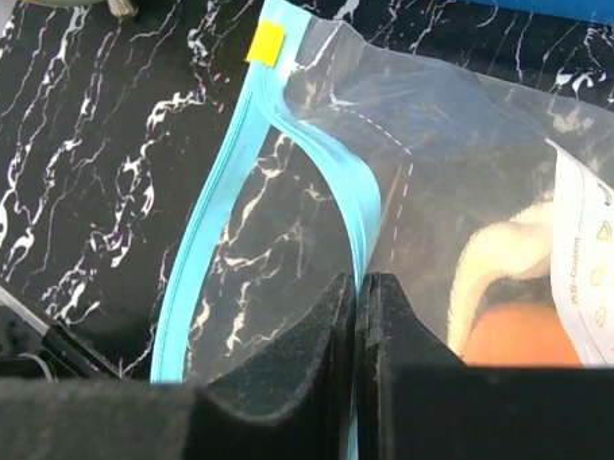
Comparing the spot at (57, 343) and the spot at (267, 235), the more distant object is the spot at (57, 343).
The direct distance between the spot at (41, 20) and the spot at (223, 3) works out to twenty-three centimetres.
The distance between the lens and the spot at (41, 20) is sixty-two centimetres.
